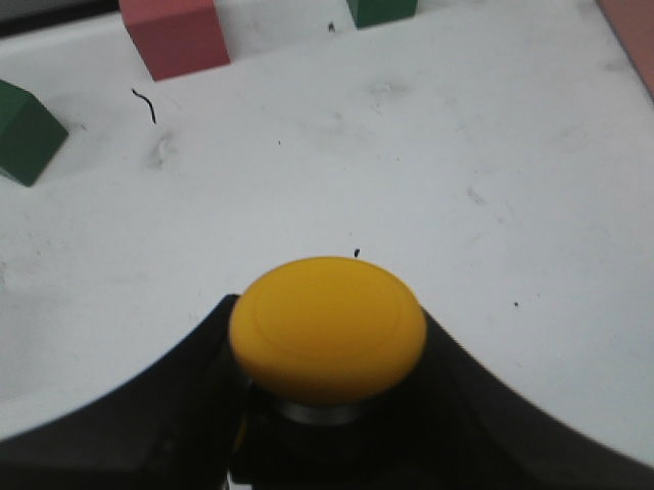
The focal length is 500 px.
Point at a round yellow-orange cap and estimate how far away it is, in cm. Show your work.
Location: (328, 331)
Opposite edges: (229, 331), (425, 331)
Size in the image = 425 - 229 = 196 px
Actual size ≈ 3.8 cm
Distance from the camera = focal length · actual size / size in the image = 500 · 3.8 / 196 = 9.7 cm
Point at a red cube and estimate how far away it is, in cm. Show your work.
Location: (176, 35)
Opposite edges: (133, 41), (218, 21)
Size in the image = √((218 - 133)² + (41 - 21)²) = 87 px
Actual size ≈ 5.8 cm
Distance from the camera = focal length · actual size / size in the image = 500 · 5.8 / 87 = 33.3 cm
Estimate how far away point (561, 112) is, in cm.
37.3
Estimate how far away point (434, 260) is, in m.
0.333
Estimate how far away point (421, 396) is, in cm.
9.1
